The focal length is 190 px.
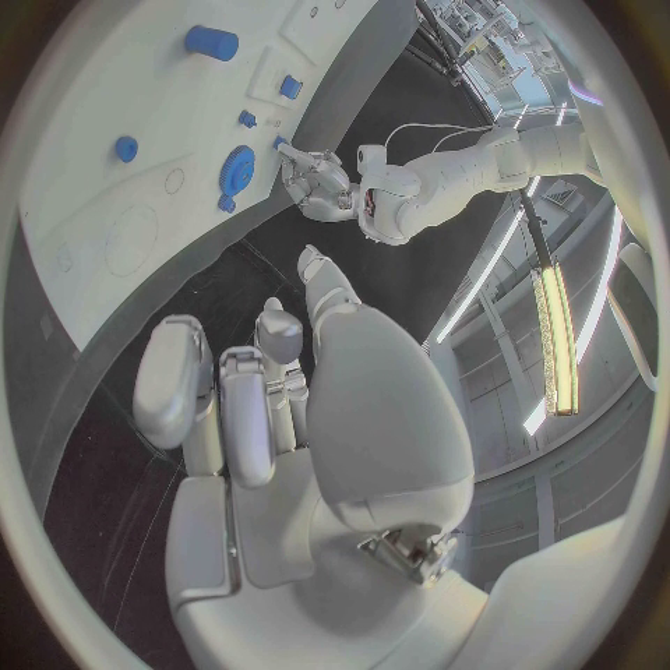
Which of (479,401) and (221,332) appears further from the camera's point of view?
(479,401)

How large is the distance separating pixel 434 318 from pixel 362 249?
2.138 ft

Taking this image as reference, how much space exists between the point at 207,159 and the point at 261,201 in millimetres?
217

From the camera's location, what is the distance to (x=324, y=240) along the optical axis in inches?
40.35

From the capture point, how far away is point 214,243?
0.893ft

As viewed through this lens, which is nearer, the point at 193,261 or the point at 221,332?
the point at 193,261

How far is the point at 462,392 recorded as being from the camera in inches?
86.00

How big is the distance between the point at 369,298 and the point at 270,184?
0.908m

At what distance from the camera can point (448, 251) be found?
104.3 centimetres

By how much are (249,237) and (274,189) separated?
0.465 meters

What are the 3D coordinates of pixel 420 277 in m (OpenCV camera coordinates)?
(0.595, -0.298, 1.106)

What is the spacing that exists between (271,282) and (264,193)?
1.648 feet

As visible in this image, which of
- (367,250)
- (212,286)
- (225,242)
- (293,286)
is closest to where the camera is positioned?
(225,242)

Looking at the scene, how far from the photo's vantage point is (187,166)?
12.5 centimetres

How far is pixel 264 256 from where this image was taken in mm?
798

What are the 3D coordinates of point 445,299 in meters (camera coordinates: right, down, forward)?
(0.816, -0.197, 1.151)

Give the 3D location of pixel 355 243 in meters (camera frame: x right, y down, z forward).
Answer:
(0.156, -0.425, 1.040)

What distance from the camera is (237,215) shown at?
0.962 feet

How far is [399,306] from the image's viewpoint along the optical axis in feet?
3.874

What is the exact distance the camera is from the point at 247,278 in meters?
0.749

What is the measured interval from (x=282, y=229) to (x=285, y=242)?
57mm

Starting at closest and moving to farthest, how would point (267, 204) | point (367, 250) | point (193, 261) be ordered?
point (193, 261) → point (267, 204) → point (367, 250)

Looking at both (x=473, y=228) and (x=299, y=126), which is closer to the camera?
(x=299, y=126)
